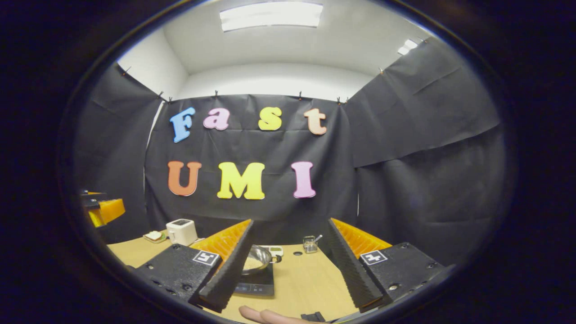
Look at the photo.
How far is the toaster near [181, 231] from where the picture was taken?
It's 56.7 centimetres away.
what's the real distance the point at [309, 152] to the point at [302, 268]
About 90.3 centimetres.
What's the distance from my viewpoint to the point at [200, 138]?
Approximately 103.7 centimetres.
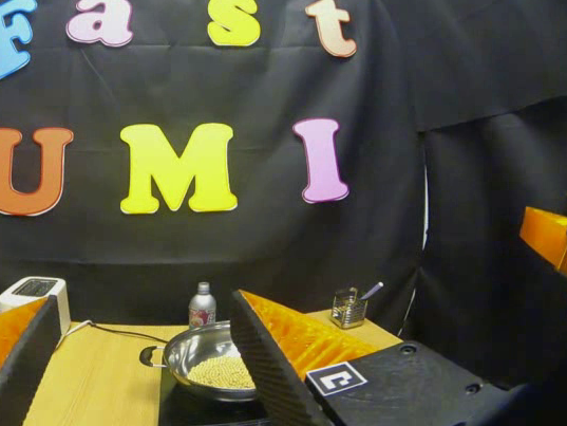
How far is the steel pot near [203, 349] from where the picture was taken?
It's 49.4 centimetres away.
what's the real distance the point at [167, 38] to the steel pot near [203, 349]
About 98.4 centimetres.
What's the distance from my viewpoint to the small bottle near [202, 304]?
Approximately 68.4 centimetres.
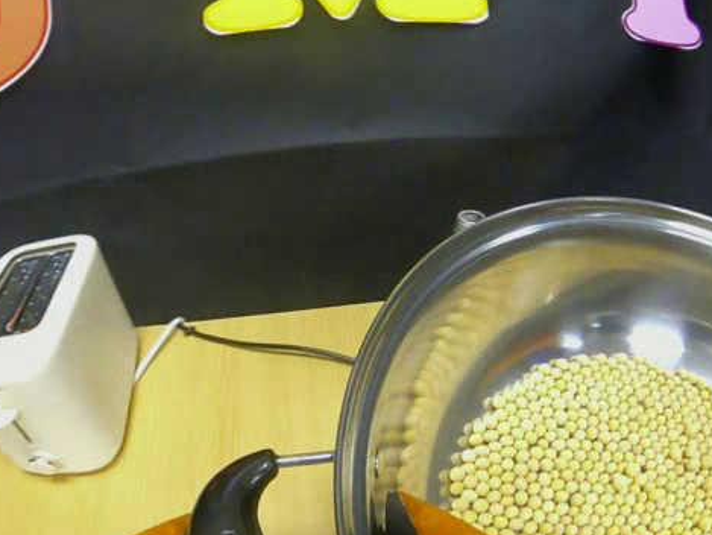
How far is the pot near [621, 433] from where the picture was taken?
It's 18.8 centimetres away.
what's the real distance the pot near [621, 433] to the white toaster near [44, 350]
About 36.0 centimetres.
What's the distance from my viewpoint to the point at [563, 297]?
Approximately 20.9 centimetres.
